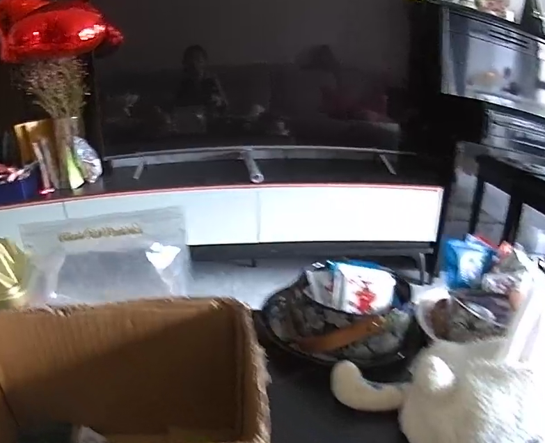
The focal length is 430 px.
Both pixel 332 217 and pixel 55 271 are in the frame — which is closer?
pixel 55 271

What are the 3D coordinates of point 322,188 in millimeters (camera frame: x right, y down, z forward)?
(166, -113, 1425)

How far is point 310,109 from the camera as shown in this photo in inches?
64.42

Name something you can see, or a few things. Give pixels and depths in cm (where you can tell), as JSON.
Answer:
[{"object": "clear bag", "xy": [113, 260]}, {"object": "white plush toy", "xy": [495, 413], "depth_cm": 30.0}]

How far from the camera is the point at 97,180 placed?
1486 mm

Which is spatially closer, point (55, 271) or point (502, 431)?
point (502, 431)

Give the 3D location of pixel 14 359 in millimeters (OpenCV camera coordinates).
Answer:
(-222, 108, 307)

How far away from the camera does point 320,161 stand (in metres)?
1.70

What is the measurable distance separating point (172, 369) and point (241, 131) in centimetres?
138.2

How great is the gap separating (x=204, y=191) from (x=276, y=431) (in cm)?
106.1

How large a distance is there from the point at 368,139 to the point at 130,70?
948 millimetres

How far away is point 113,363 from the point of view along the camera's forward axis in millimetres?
322

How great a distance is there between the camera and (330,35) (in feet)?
5.05

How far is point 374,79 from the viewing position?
5.331 feet

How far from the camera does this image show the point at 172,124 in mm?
1578

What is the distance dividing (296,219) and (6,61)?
126.3cm

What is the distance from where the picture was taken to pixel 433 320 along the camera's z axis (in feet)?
1.82

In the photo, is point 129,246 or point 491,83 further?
point 491,83
